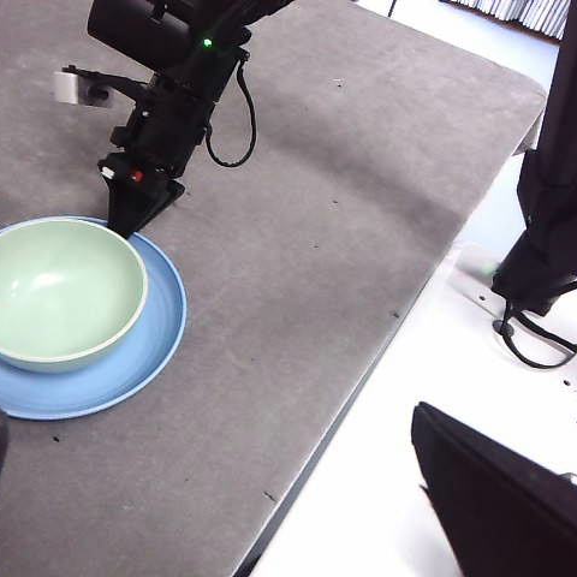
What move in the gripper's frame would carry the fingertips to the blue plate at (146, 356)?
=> Left 2.2 inches, down 5.3 inches and forward 11.5 inches.
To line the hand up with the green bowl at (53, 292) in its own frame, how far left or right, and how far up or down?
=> Left 5.6 inches and down 4.0 inches.
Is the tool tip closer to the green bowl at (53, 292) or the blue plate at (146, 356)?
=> The blue plate.
